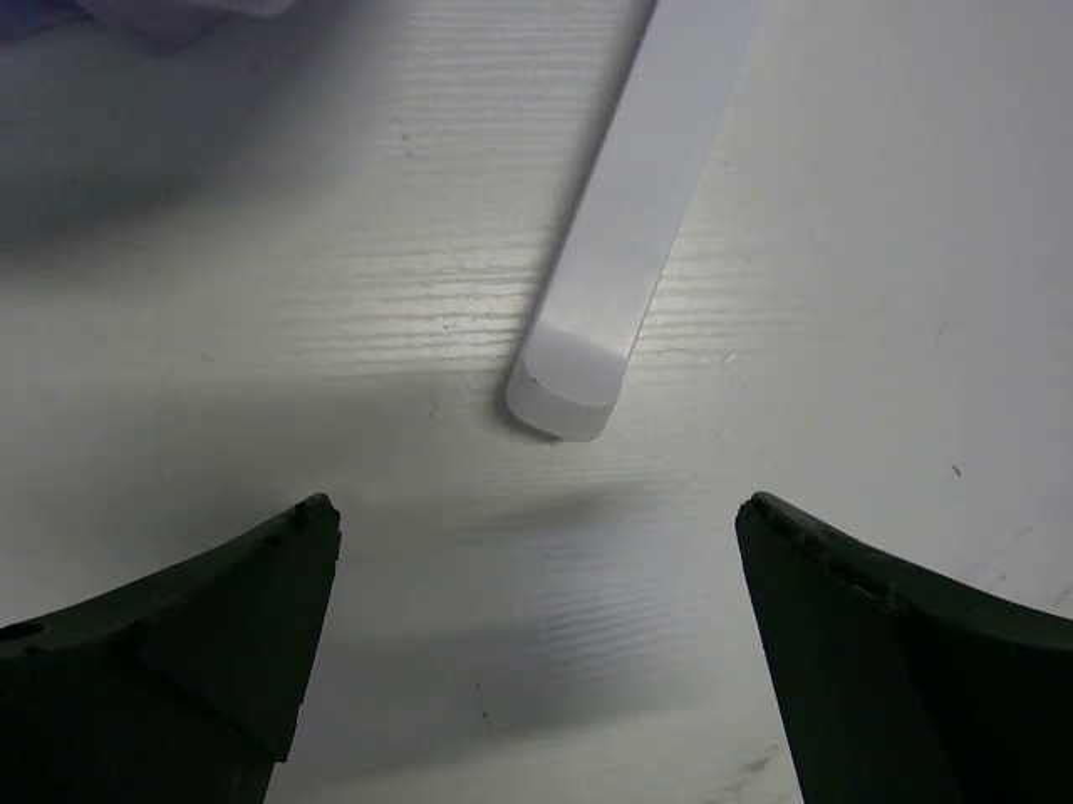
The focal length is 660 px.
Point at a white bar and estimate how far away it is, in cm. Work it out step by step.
Location: (564, 386)
Edge pixels: (584, 191), (677, 225)
Span in pixels = √((677 − 584)² + (225 − 191)²) = 99 px
True span ≈ 2.8 cm
Depth = focal length × true span ÷ span in pixels = 660 × 2.8 ÷ 99 = 18.7 cm
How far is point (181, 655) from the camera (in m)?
0.09
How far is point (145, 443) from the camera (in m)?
0.18
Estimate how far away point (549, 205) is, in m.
0.20
